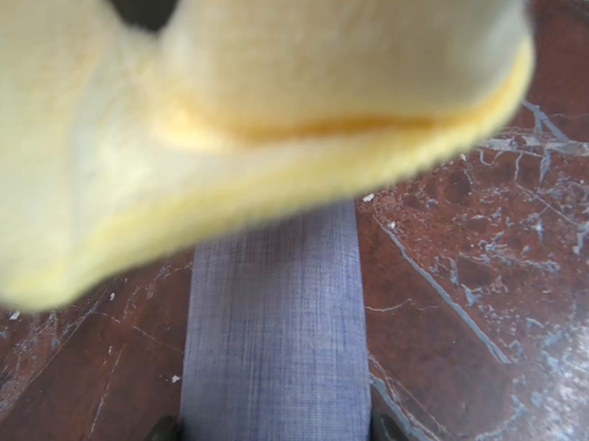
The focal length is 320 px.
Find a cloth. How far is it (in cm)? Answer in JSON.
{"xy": [275, 408], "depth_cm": 8.5}
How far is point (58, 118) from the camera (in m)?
0.07
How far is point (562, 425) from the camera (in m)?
0.10
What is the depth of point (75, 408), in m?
0.15
